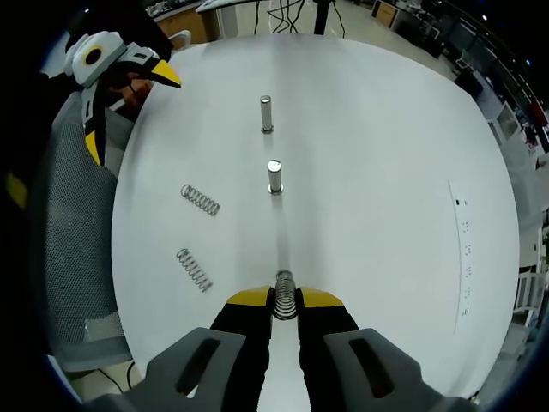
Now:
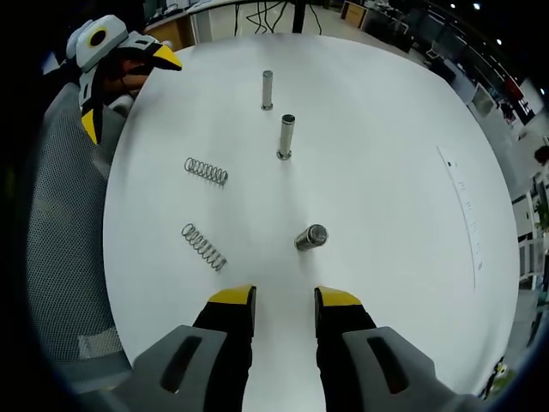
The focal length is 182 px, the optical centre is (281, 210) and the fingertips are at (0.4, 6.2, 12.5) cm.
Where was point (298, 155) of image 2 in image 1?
[291, 186]
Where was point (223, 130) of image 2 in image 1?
[221, 153]
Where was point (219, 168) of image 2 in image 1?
[211, 200]
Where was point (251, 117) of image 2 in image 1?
[251, 140]
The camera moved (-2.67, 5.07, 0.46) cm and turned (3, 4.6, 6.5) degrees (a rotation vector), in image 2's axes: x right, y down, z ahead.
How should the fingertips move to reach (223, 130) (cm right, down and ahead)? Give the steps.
Match in image 1: (221, 153)
Lens distortion: too large to triangulate
Depth ≈ 20.8 cm
Right of the camera ≈ -7.3 cm
Down from the camera ≈ -10.2 cm
Offset = (right, down, depth) - fingertips = (-7.3, -10.2, 20.8) - (0.4, 6.2, 12.5) = (-7.7, -16.4, 8.3) cm
If I closed now, would that point be between the fingertips? no
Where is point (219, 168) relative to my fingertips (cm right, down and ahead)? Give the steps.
Match in image 1: (211, 200)
Lens distortion: small
Without the rotation = (211, 200) rotated by (-3, -4.6, -6.5) degrees = (194, 218)
Disparity in y = 218 - 168 = 50 px
Pixels from centre = 218 - 210 = 8 px
Depth = (focal length · move down - pixels from centre · move ahead) / disparity = (182 · 5.07 - 8 · 0.46) / 50 = (922.74 - 3.68) / 50 = 919.06 / 50 = 18.4 cm
Right of the camera ≈ -6.6 cm
Down from the camera ≈ -4.4 cm
Offset = (right, down, depth) - fingertips = (-6.6, -4.4, 18.4) - (0.4, 6.2, 12.5) = (-7.0, -10.6, 5.9) cm
If I closed now, would that point be between the fingertips? no
